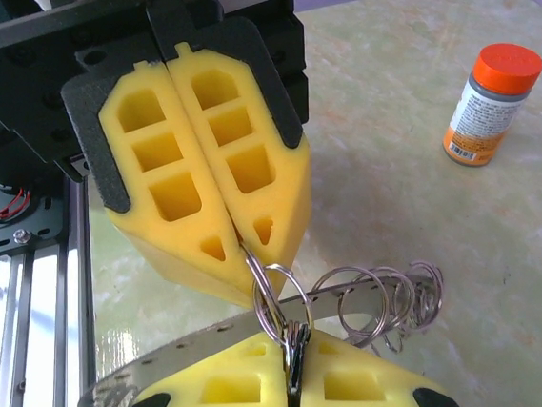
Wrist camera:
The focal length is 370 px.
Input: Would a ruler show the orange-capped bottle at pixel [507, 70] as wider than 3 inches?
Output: no
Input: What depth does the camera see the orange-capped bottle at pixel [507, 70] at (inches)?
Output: In camera coordinates, the orange-capped bottle at pixel [507, 70] has a depth of 12.0 inches.
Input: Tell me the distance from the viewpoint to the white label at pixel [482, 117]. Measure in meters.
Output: In camera coordinates, the white label at pixel [482, 117] has a depth of 0.337 meters.
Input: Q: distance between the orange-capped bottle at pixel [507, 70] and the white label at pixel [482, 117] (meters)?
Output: Going straight from the orange-capped bottle at pixel [507, 70] to the white label at pixel [482, 117] covers 0.046 meters.
